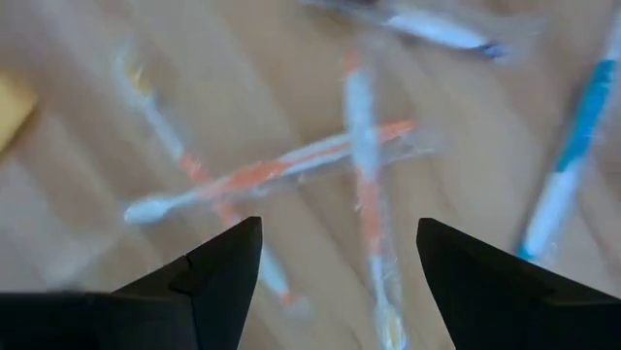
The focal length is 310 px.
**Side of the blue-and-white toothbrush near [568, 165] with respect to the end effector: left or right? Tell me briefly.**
The blue-and-white toothbrush near [568, 165]? right.

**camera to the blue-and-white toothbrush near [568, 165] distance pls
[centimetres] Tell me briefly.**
Depth: 17.3 cm.

